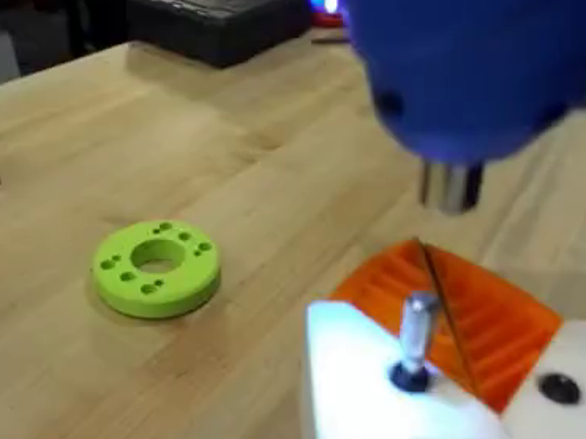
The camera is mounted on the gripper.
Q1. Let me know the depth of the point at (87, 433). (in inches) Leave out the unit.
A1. 12.2

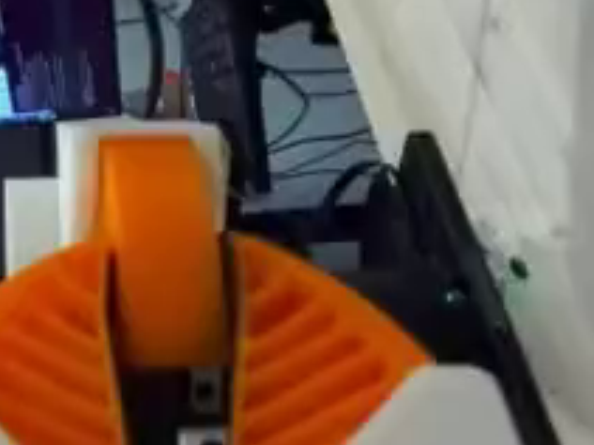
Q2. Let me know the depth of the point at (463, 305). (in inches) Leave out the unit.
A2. 17.8

